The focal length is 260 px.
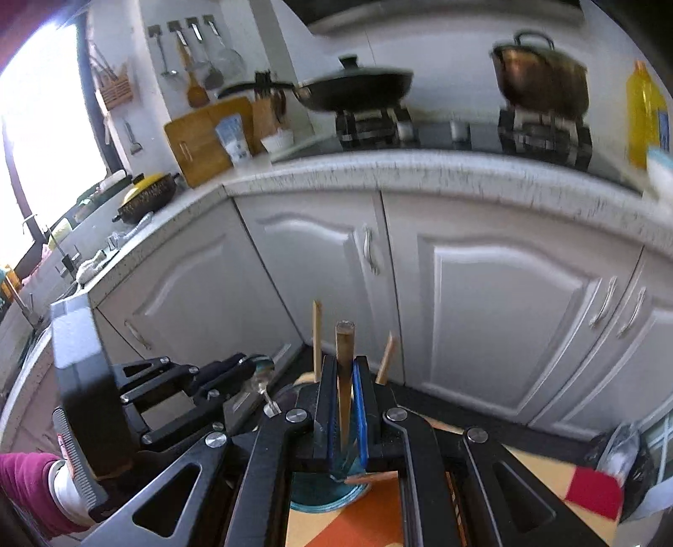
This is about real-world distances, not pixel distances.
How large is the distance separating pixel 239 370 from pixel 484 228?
14.04 inches

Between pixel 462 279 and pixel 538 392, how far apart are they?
0.378 metres

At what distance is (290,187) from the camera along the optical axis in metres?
0.458

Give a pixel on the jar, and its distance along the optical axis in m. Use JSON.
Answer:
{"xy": [319, 492], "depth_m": 0.194}

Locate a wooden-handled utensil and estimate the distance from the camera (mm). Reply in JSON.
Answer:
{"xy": [345, 358], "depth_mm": 124}

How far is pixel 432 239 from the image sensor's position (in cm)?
39.6

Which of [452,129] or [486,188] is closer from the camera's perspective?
[486,188]

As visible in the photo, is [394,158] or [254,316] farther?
[254,316]

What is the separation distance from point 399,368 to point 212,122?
3.510 feet

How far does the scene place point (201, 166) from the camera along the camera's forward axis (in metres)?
0.730

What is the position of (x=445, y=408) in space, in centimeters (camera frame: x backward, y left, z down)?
(-72.2, -33.7, 35.0)

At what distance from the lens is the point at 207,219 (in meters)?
0.590

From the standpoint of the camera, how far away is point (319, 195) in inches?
18.17

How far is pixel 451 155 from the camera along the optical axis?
0.305 metres

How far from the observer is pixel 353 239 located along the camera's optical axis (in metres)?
0.499

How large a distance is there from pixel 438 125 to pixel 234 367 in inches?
25.69

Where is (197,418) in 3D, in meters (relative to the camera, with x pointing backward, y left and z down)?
(-0.140, 0.094, 0.079)

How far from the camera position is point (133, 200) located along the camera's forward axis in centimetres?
61.2

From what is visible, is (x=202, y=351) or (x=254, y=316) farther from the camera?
(x=254, y=316)
